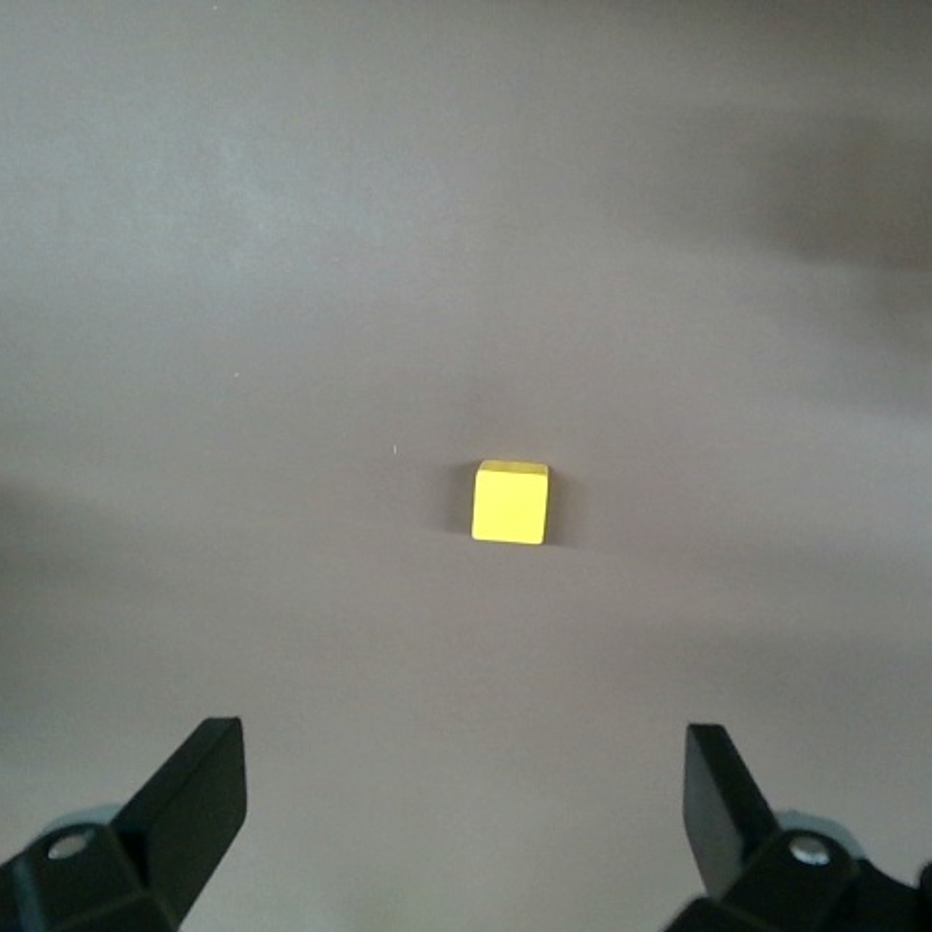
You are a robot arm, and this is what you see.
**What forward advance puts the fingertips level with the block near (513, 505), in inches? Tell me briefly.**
13.9 inches ahead.

